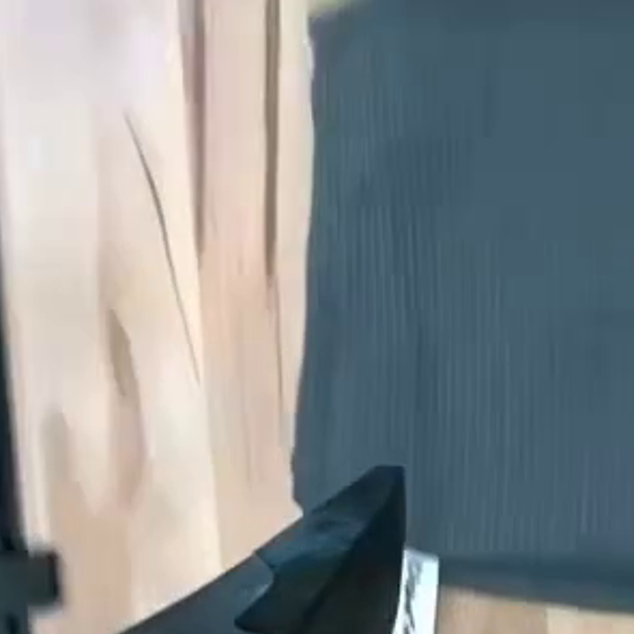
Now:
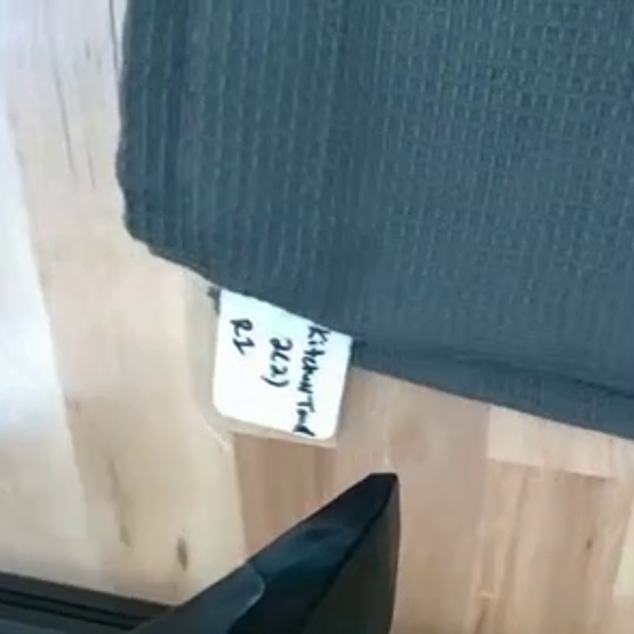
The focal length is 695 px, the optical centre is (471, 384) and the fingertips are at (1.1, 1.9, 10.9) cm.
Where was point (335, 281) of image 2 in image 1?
[424, 513]
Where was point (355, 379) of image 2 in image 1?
[444, 597]
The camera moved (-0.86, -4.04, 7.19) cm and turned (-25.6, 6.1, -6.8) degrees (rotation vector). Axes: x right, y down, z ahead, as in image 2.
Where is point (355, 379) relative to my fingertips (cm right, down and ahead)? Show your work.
Same point in image 1: (444, 597)
Lens distortion: small
With the camera's turn undone = (444, 597) rotated by (25.6, -6.1, 6.8) degrees = (364, 271)
Shift in y = 271 - 379 = -108 px
Pixels from centre = 271 - 384 = -113 px
Depth = (focal length × move down - pixels from centre × move ahead) / shift = (695 × (-4.04) - (-113) × 7.19) / (-108) = (-2807.8 - (-812.47)) / (-108) = -1995.33 / (-108) = 18.5 cm
Right of the camera = (x - centre x) × depth / focal length = (355 - 471) × 18.5 / 695 = -3.1 cm
Down from the camera = (y - centre y) × depth / focal length = (379 - 384) × 18.5 / 695 = -0.1 cm
Offset = (right, down, depth) - fingertips = (-3.1, -0.1, 18.5) - (1.1, 1.9, 10.9) = (-4.2, -2.0, 7.6) cm
If I closed now, would that point be between the fingertips? no
